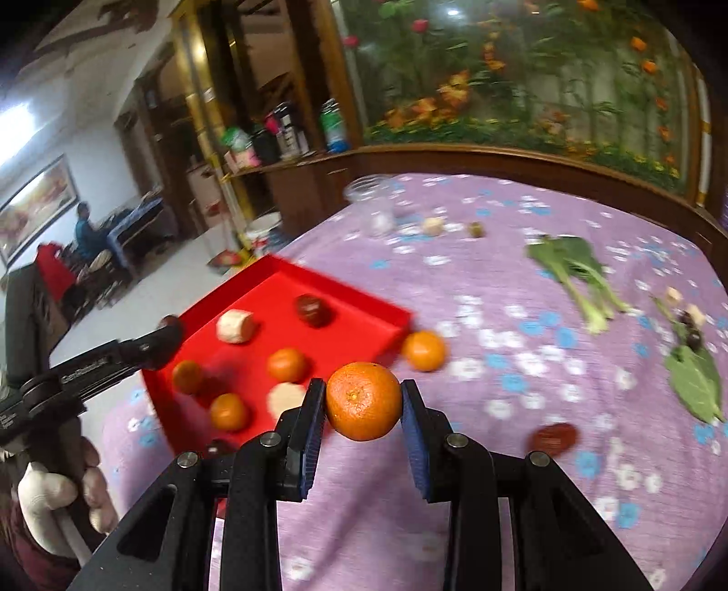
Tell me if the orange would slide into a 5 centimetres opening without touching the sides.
yes
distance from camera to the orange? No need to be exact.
I'd estimate 10 centimetres.
